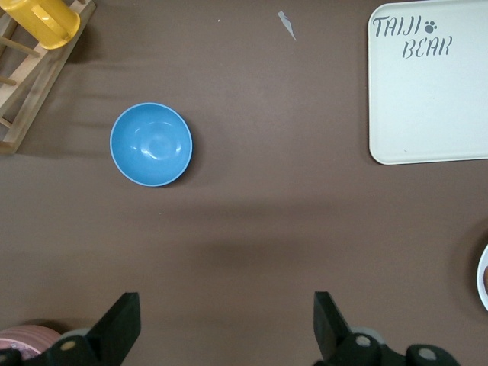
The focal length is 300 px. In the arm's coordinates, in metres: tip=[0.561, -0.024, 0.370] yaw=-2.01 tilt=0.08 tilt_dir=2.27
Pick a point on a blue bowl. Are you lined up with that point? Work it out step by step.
Blue bowl: pixel (151, 144)
Where the gripper would land: (247, 187)
Gap right in the image ≈ -0.166 m
Gap up in the image ≈ 0.080 m
Image right, in the arm's axes = (cos(yaw), sin(yaw)) = (cos(-2.01), sin(-2.01)) = (-0.425, -0.905)
Image up, in the arm's axes = (-sin(yaw), cos(yaw)) = (0.905, -0.425)
Move = gap right × image right + gap up × image up = -0.166 × (-0.425, -0.905) + 0.080 × (0.905, -0.425) = (0.143, 0.116) m
Target = tip + move = (0.561, -0.024) + (0.143, 0.116) = (0.704, 0.092) m
Length of the move = √(0.143² + 0.116²) = 0.184 m
Lined up (within 0.02 m)? 0.184 ≥ 0.02, so no
